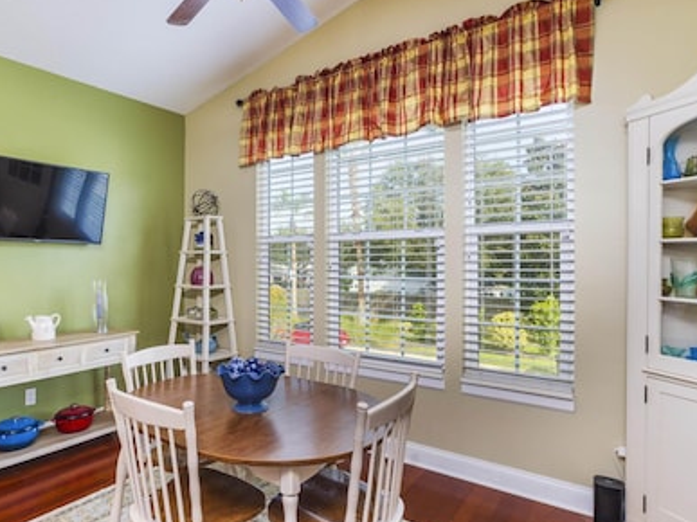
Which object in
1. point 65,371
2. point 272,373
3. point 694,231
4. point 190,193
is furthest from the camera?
point 190,193

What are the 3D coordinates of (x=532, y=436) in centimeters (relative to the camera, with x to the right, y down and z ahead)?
(101, 99, 296)

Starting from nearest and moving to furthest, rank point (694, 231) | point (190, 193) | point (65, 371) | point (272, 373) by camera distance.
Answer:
point (272, 373)
point (694, 231)
point (65, 371)
point (190, 193)

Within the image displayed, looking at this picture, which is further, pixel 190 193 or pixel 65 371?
pixel 190 193

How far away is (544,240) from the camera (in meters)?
2.93

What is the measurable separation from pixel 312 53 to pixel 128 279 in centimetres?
234

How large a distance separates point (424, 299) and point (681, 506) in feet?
5.13

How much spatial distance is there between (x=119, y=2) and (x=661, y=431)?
370cm

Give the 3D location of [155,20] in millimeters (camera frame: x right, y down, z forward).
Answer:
(-1270, -1575, 3052)

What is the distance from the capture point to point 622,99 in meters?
2.73

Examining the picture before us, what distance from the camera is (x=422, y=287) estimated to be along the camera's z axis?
10.8ft

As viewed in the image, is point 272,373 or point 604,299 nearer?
point 272,373

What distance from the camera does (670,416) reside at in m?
2.49

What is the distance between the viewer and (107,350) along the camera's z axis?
3.25 metres

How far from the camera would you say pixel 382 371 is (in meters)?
3.41

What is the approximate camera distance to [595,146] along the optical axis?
9.15ft

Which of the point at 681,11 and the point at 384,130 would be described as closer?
the point at 681,11

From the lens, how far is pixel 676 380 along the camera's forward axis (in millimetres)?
2465

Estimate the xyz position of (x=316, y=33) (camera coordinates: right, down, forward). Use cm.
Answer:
(-27, -172, 369)

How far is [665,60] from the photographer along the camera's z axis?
264 centimetres

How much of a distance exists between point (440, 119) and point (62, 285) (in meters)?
2.90

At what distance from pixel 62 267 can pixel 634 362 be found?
3623 millimetres

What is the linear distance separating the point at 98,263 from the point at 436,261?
2.55m
